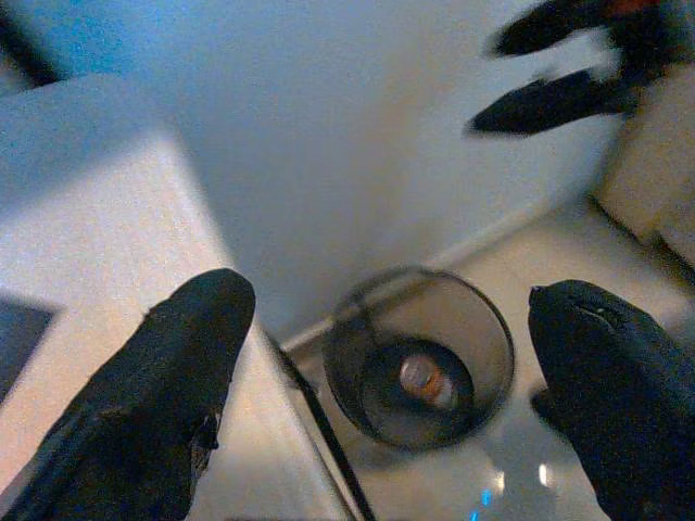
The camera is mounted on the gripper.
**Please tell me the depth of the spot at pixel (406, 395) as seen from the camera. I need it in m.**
0.804

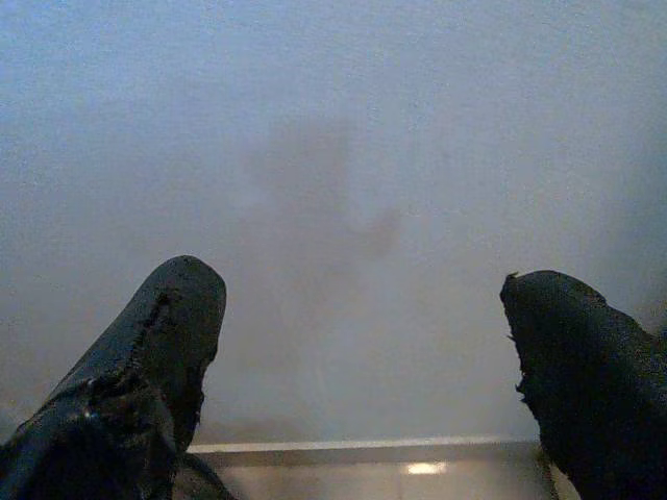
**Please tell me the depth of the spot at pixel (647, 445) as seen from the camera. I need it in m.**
0.060

